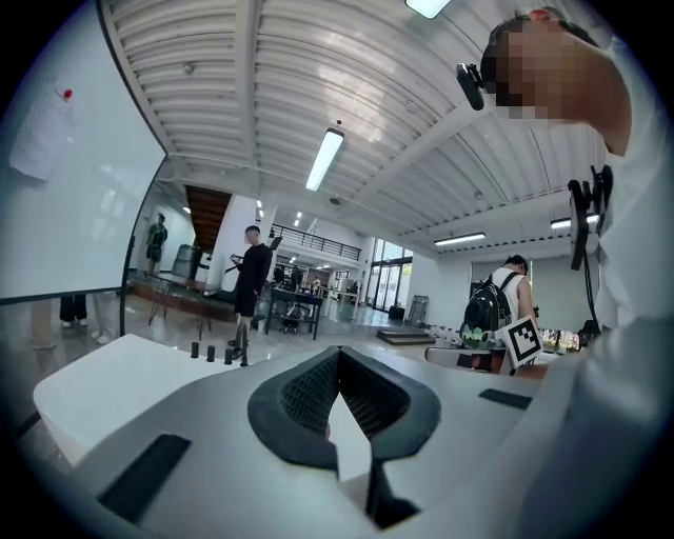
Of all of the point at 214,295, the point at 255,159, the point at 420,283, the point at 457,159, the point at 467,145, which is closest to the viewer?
the point at 467,145

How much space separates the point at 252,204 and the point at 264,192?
2.089 ft

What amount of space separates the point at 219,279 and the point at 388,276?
510.1 cm

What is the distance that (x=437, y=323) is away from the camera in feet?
15.136

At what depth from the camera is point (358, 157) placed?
1.959 meters

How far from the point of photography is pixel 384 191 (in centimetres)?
261.3

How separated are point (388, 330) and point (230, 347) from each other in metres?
3.817

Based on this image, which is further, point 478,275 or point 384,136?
point 478,275

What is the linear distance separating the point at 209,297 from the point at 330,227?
4198mm

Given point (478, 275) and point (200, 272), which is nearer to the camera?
point (200, 272)

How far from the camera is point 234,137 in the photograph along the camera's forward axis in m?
1.710

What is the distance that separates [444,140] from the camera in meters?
1.178

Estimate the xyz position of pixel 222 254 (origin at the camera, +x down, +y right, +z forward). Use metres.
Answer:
(-0.320, -2.467, 2.967)

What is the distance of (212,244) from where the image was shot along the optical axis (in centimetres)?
395.0

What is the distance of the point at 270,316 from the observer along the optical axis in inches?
112.44

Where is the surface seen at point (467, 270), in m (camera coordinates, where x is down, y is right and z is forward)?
(0.027, 3.922, 4.081)

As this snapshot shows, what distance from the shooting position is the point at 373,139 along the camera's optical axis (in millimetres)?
1604
